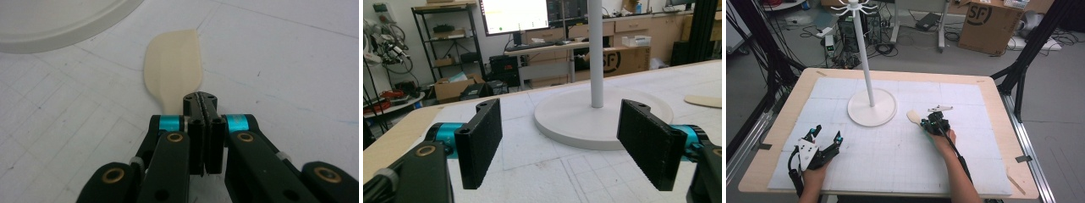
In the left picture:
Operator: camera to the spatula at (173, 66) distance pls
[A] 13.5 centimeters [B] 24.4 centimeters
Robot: [A]
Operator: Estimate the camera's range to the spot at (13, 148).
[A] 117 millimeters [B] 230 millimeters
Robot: [A]
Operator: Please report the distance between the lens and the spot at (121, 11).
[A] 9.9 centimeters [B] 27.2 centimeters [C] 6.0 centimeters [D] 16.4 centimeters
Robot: [D]
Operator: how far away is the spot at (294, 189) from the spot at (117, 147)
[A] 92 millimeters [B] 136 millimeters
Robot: [A]
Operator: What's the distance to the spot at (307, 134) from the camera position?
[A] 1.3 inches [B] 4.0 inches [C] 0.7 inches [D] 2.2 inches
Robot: [B]
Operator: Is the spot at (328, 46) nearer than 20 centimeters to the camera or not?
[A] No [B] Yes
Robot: [B]
